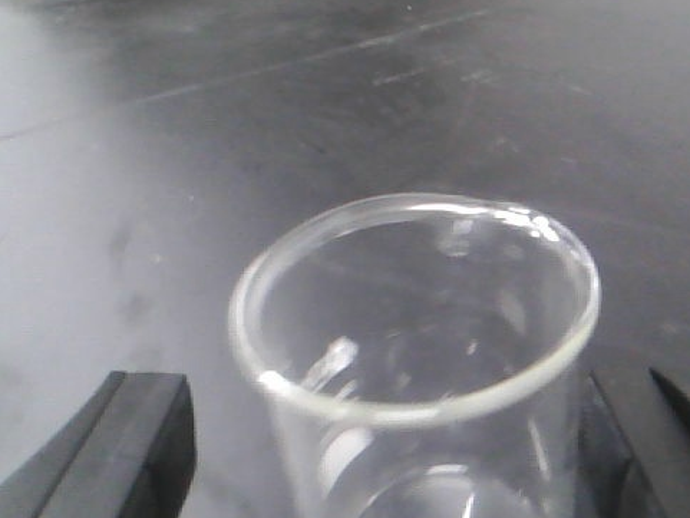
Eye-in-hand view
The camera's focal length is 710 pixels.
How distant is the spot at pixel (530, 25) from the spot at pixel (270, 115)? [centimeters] 19.5 centimeters
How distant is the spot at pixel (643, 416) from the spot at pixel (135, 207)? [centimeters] 25.4 centimeters
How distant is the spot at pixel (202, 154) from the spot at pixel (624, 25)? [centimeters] 27.5 centimeters
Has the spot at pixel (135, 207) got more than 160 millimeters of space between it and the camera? yep
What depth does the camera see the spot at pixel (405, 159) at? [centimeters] 31.6 centimeters
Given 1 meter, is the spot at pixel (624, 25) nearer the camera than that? yep
